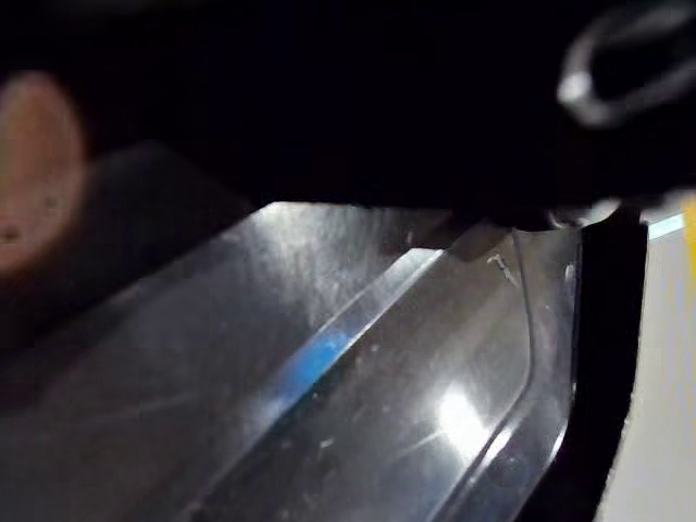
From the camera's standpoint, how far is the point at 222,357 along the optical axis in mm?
57

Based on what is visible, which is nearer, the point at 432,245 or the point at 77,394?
the point at 77,394

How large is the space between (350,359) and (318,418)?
0.55 inches

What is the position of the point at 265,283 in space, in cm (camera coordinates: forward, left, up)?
(6.1, 1.6, 0.0)

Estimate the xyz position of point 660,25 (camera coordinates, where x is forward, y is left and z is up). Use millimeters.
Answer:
(66, -60, 50)

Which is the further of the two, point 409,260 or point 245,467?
point 409,260

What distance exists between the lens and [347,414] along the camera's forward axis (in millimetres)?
81

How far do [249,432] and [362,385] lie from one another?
0.114ft

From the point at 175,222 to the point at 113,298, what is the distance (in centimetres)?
1.4

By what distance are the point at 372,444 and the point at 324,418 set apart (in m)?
0.044

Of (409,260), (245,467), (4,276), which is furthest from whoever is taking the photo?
(409,260)

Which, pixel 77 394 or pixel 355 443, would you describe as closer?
pixel 77 394

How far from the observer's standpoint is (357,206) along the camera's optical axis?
0.074m

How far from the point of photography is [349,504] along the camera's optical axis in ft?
0.328

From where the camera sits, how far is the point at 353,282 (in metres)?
0.074

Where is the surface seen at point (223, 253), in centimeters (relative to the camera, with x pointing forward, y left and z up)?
(5.6, 2.2, 0.4)

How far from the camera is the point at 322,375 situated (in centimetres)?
7.2

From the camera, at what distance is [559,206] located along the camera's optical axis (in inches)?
2.81

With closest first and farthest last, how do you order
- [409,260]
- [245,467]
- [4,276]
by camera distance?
[4,276] → [245,467] → [409,260]

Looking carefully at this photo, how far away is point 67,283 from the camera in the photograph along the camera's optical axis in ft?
0.144

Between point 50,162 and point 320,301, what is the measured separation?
0.148 ft

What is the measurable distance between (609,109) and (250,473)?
4.34 inches

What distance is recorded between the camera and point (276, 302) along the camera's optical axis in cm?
6.3
